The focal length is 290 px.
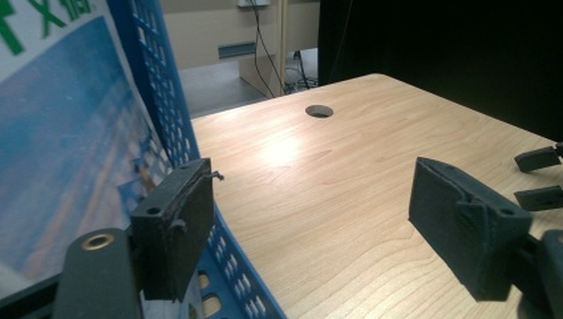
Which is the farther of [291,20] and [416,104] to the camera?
[291,20]

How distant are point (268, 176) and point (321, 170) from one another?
0.226 feet

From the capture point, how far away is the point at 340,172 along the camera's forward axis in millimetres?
368

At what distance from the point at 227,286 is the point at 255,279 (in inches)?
3.73

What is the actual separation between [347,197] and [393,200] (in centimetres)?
5.3

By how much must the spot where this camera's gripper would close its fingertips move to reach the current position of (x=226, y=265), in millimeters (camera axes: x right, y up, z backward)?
(-52, -74, -105)

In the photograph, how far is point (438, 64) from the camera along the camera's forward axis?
135.7cm

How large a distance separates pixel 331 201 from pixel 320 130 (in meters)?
0.155

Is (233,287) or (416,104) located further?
(416,104)

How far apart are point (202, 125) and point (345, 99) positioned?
0.271 meters

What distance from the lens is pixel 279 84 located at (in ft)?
5.937

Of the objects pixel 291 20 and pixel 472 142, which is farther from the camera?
pixel 291 20

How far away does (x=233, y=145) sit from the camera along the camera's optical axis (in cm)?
41.2

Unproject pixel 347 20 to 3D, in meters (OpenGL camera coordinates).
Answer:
(0.322, 0.677, -1.402)

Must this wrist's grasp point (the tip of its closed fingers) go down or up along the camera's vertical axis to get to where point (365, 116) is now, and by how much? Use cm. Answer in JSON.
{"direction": "up", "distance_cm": 8.0}

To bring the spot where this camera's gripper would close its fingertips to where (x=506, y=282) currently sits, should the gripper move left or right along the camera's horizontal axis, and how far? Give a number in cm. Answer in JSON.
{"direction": "right", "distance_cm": 4.2}

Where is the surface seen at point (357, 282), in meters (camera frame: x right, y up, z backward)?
(0.066, -0.106, -0.246)

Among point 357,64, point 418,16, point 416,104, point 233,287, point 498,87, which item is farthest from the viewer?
point 357,64

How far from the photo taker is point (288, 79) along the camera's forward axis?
2.118 metres

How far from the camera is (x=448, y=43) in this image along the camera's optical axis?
1290mm

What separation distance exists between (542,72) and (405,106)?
870 millimetres

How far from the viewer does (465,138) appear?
443 millimetres

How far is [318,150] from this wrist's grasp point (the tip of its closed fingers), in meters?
0.296

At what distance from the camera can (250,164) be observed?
1.237 feet

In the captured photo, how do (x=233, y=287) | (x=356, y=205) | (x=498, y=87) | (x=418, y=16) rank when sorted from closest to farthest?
(x=233, y=287)
(x=356, y=205)
(x=498, y=87)
(x=418, y=16)

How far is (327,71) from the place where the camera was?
5.170ft

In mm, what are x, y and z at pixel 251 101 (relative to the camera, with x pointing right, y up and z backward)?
(-196, 376, -1895)
